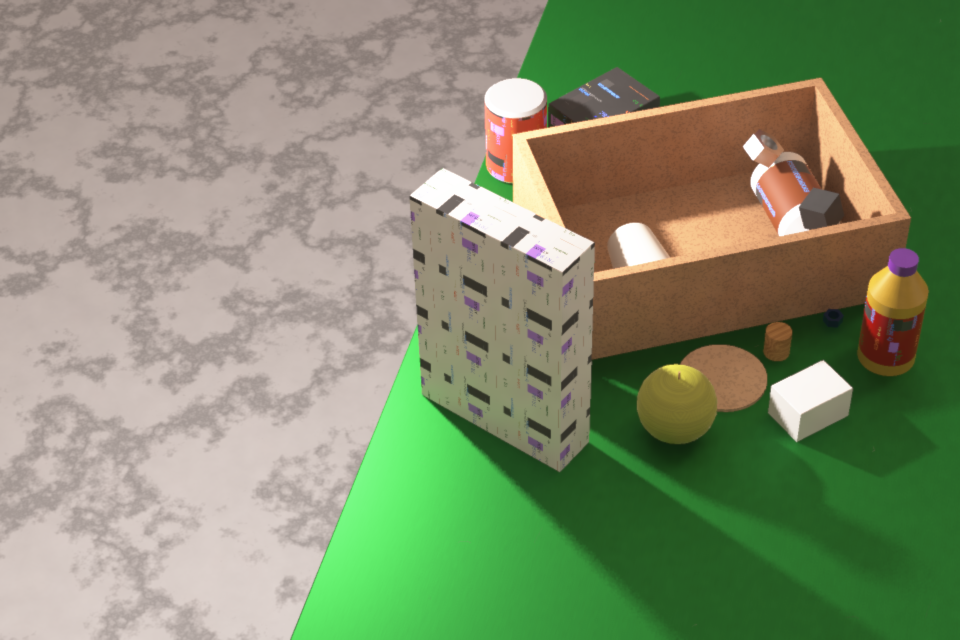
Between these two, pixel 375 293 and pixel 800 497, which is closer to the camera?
pixel 800 497

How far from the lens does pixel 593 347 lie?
2.091 m

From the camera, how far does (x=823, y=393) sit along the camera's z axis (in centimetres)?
200.1

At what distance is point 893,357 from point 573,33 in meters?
0.713

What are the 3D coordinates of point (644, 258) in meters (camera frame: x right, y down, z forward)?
(0.182, -0.068, 2.107)

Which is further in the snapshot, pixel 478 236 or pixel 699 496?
pixel 699 496

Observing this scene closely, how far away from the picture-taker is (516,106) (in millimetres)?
2248

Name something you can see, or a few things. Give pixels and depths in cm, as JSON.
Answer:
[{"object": "coaster", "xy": [730, 375], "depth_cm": 207.6}, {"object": "nut", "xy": [763, 148], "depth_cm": 219.1}]

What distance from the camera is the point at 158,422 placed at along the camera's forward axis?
3.292 m

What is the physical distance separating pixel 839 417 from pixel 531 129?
51.5 cm

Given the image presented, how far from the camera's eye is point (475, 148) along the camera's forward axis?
379.9cm

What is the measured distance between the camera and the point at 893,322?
2.020 m

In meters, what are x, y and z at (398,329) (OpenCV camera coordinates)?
(-0.147, 0.017, 3.441)

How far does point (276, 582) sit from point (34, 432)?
0.552m

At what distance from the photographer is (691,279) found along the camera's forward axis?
205.6cm

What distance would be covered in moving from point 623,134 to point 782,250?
0.268 meters

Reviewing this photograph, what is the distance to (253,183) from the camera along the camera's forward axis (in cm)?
373.7

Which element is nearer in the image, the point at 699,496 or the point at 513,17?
the point at 699,496
